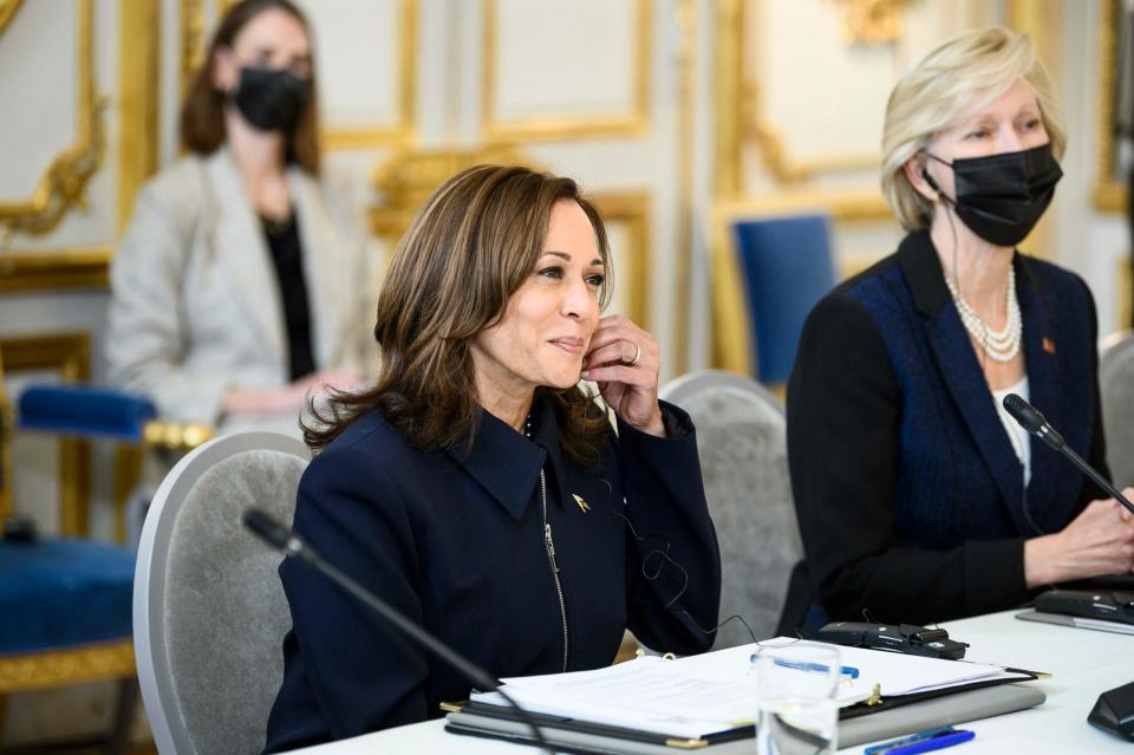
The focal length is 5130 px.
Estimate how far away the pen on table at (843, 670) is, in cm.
436.8
